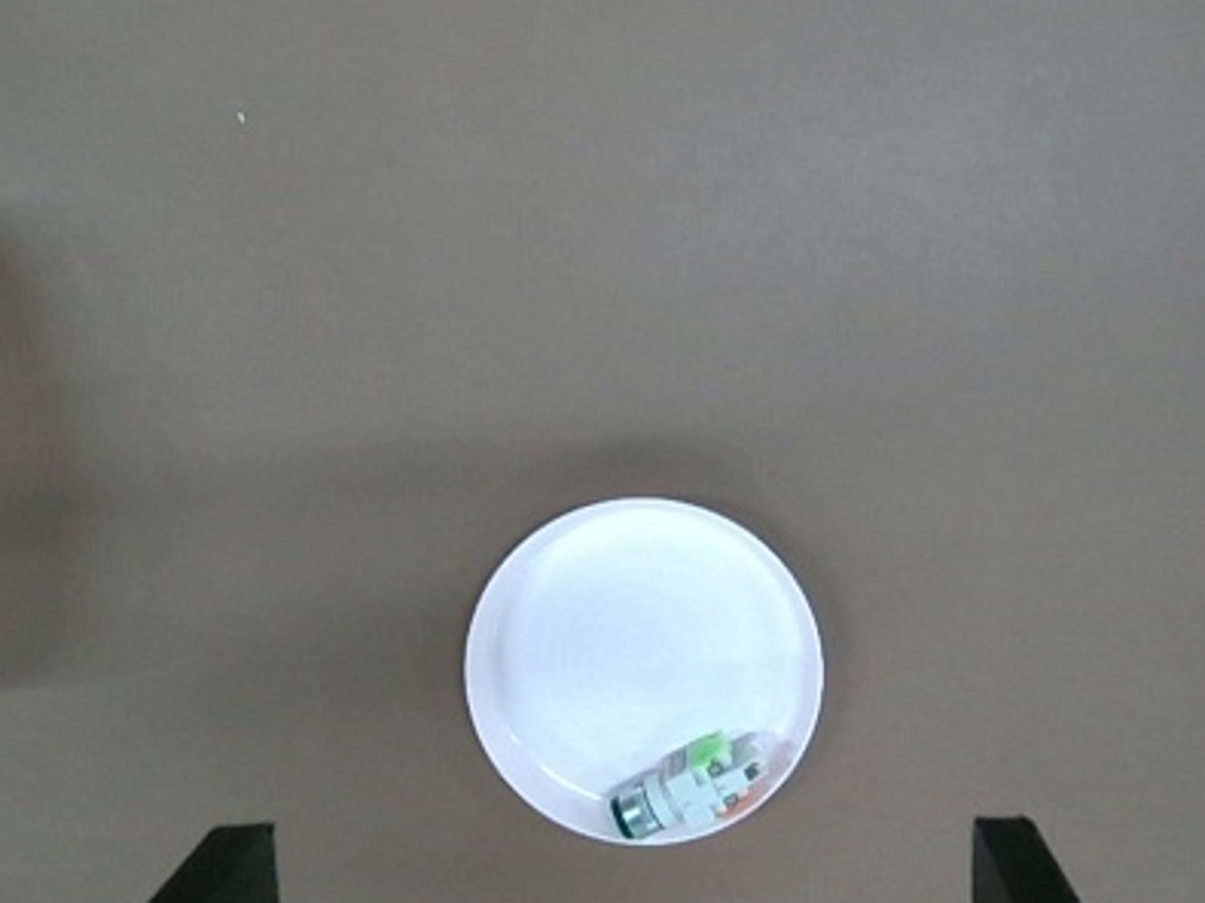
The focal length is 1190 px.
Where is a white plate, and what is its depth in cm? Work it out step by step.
Location: (639, 629)
Edge pixels: (468, 672), (822, 672)
Span in the image = 822 - 468 = 354 px
Real span ~ 18.4 cm
Distance from the camera = focal length * real span / span in the image = 1190 * 18.4 / 354 = 61.9 cm
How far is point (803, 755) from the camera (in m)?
0.628
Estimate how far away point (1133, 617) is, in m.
0.617
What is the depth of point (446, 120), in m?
0.595
